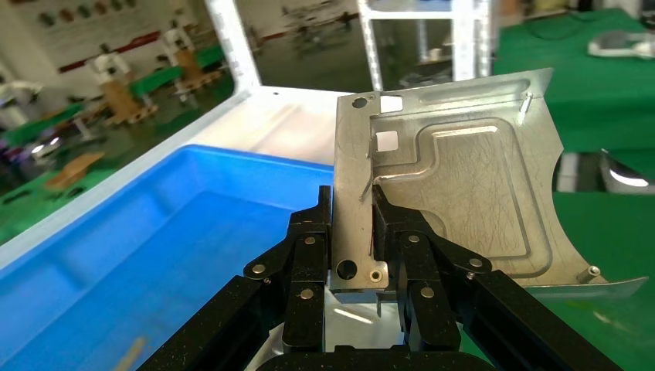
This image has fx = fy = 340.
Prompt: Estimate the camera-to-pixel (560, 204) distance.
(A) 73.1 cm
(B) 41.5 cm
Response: A

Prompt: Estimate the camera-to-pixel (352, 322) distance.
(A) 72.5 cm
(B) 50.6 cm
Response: A

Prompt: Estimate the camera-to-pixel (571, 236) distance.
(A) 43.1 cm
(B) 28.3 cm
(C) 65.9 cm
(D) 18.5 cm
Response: C

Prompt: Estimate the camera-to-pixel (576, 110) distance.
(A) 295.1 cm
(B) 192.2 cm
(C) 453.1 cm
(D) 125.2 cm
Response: D

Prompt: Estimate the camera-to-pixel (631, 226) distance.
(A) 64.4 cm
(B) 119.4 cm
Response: A

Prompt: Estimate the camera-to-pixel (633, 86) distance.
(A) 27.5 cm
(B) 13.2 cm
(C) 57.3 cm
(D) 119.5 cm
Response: D

